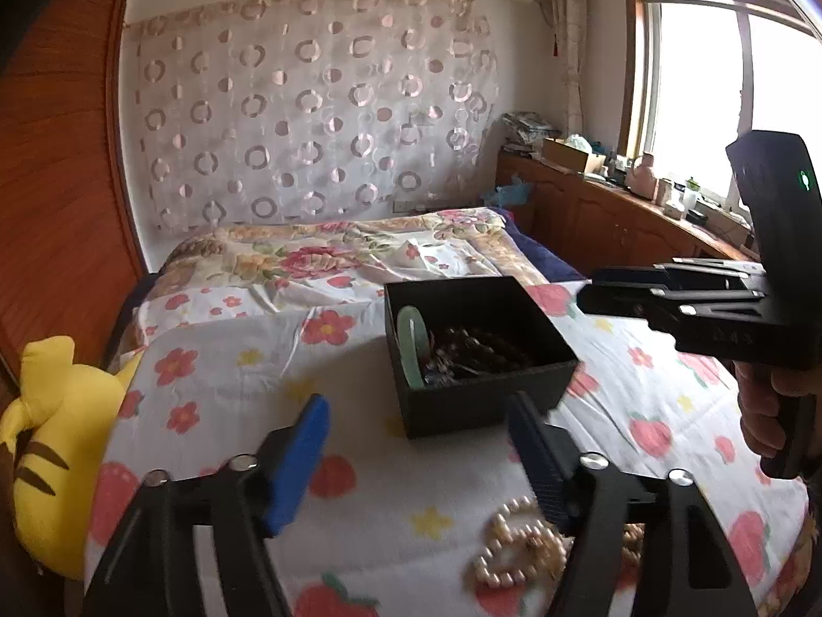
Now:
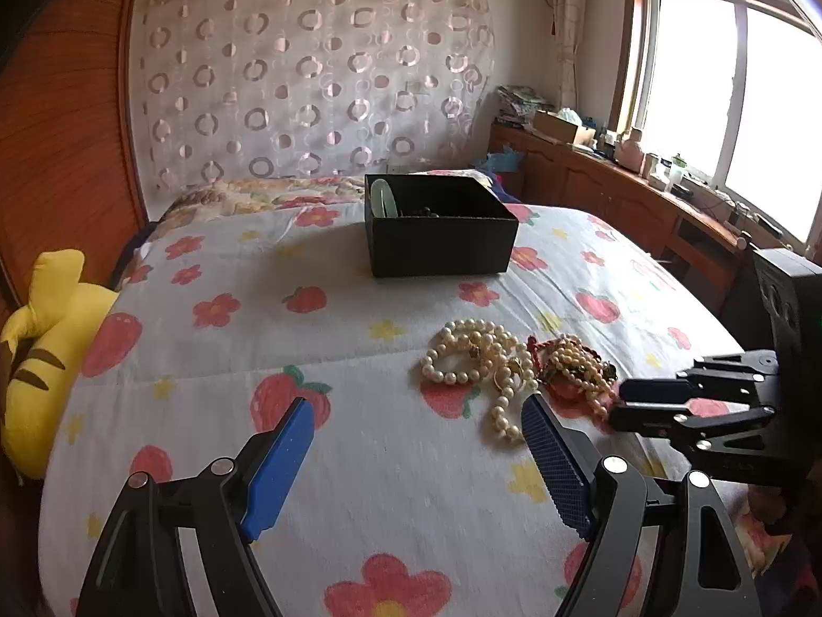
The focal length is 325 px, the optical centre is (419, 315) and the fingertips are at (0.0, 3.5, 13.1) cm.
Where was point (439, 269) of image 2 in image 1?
[482, 422]
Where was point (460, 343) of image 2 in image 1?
[516, 540]
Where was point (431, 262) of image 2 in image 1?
[475, 419]
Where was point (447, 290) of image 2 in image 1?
[493, 449]
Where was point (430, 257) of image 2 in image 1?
[474, 415]
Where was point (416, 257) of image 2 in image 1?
[457, 417]
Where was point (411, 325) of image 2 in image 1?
[458, 511]
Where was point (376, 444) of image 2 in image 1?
out of view
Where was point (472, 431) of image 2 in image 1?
out of view
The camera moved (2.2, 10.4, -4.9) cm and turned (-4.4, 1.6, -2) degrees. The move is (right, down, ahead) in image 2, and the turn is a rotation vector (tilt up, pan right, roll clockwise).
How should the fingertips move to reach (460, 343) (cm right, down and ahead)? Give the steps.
In image 1: (516, 540)
Lens distortion: too large to triangulate
Depth by eye: about 21.5 cm
Right of the camera = (x - centre x) * depth / focal length = (460 - 419) * 21.5 / 325 = 2.7 cm
Down from the camera = (y - centre y) * depth / focal length = (343 - 315) * 21.5 / 325 = 1.9 cm
From the fingertips = (right, down, depth) - fingertips = (2.7, 1.9, 21.5) - (0.0, 3.5, 13.1) = (2.7, -1.6, 8.4) cm
Would the fingertips close on that exact spot? no
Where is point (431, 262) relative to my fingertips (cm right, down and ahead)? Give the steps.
In image 1: (475, 419)
Lens distortion: small
Corrected for the turn = (475, 419) rotated by (4.4, -1.6, 2) degrees = (461, 393)
Disparity in y = 393 - 262 = 131 px
Pixels from centre = 393 - 315 = 78 px
Depth = (focal length * move down - pixels from centre * move ahead) / disparity = (325 * 10.4 - 78 * (-4.9)) / 131 = (3380 - (-382.2)) / 131 = 3762.2 / 131 = 28.7 cm
Right of the camera = (x - centre x) * depth / focal length = (431 - 419) * 28.7 / 325 = 1.1 cm
Down from the camera = (y - centre y) * depth / focal length = (262 - 315) * 28.7 / 325 = -4.7 cm
From the fingertips = (right, down, depth) - fingertips = (1.1, -4.7, 28.7) - (0.0, 3.5, 13.1) = (1.1, -8.2, 15.6) cm
Would the fingertips close on that exact spot? no
